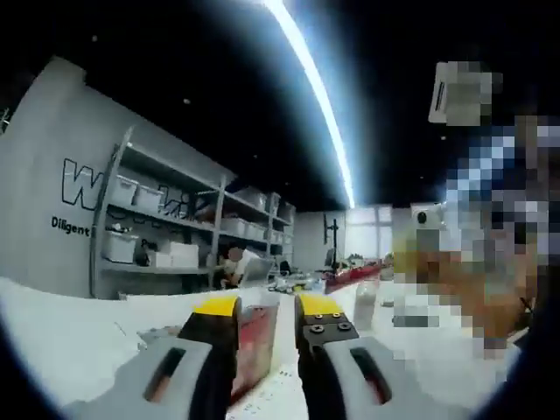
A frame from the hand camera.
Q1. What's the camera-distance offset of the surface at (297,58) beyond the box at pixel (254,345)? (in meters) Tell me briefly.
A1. Just about 0.9 m.

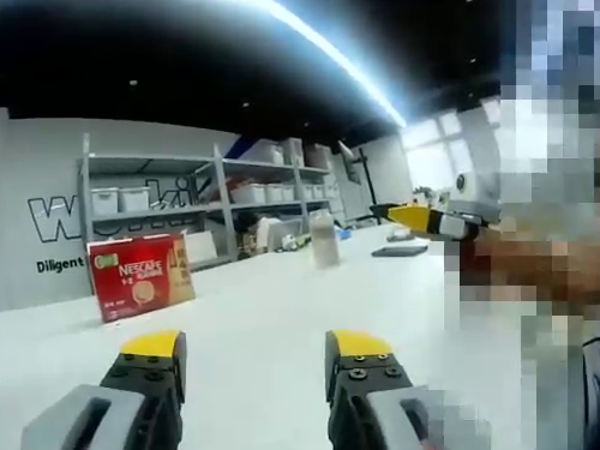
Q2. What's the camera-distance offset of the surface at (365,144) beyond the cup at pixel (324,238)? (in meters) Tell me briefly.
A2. Just about 4.8 m.

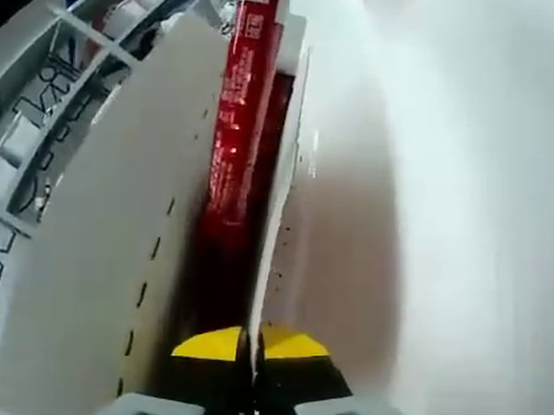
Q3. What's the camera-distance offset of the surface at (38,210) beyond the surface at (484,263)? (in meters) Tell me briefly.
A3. Just about 1.1 m.

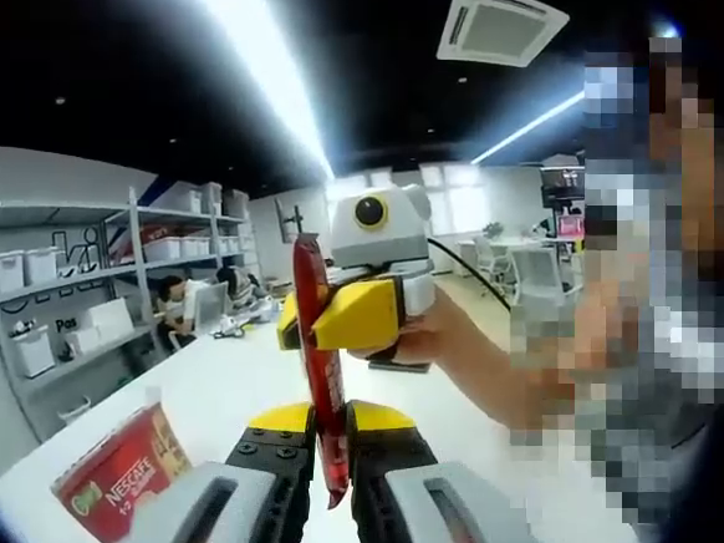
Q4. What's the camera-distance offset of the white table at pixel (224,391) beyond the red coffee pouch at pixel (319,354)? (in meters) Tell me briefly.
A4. Just about 0.5 m.

